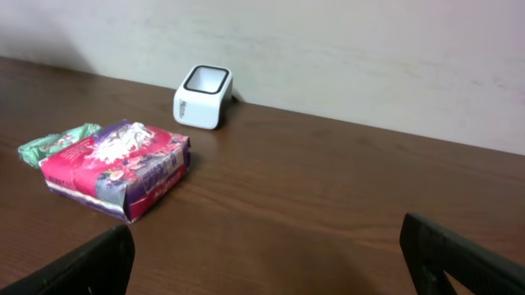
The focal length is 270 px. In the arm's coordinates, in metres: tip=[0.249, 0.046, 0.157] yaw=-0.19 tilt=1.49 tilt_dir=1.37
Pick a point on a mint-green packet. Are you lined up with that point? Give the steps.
Mint-green packet: pixel (38, 148)
Spot straight below the gripper: below the picture
Offset right in the picture ≈ -0.277 m
Offset up in the picture ≈ 0.229 m
Picture right, in the arm's axes = (cos(yaw), sin(yaw)) = (cos(-0.19), sin(-0.19)) = (0.982, -0.189)
Picture up, in the arm's axes = (-sin(yaw), cos(yaw)) = (0.189, 0.982)
Move = offset right × picture right + offset up × picture up = -0.277 × (0.982, -0.189) + 0.229 × (0.189, 0.982) = (-0.229, 0.277) m
Goal = tip + move = (0.249, 0.046) + (-0.229, 0.277) = (0.020, 0.323) m
Distance to move = √((-0.229)² + 0.277²) = 0.359 m
Lined up (within 0.02 m)? 0.359 ≥ 0.02, so no
